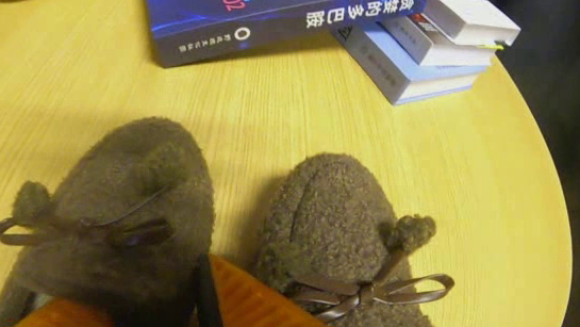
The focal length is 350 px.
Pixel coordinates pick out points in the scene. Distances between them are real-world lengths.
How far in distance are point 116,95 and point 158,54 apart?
64 mm

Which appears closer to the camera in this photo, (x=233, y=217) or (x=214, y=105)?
(x=233, y=217)

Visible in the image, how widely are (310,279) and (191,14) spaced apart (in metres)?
0.239

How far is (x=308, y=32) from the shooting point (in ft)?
0.947

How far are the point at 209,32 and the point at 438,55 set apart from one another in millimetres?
227

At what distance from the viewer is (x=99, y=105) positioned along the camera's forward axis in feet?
0.752

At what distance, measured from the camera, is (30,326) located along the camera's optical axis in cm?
7.3

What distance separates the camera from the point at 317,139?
26.8cm

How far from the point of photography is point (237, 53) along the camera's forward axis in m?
0.302

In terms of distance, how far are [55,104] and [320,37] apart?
0.905 feet

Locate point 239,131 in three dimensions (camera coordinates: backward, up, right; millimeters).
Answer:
(-252, 27, -36)

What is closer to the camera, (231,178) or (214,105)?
(231,178)

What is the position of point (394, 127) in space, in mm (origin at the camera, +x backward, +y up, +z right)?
(-302, 33, 95)

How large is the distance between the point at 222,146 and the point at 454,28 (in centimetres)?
26.2

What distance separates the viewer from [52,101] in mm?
218

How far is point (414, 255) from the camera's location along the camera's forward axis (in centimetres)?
23.3

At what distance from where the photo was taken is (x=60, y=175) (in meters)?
0.190

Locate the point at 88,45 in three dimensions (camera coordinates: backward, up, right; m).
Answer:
(-0.261, 0.123, -0.178)

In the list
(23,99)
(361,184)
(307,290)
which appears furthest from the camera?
(23,99)

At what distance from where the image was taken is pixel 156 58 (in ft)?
0.896

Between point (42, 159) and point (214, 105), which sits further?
point (214, 105)

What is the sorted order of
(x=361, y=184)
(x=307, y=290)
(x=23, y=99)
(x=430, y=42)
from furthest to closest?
(x=430, y=42) → (x=23, y=99) → (x=361, y=184) → (x=307, y=290)

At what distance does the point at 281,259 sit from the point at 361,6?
9.99 inches
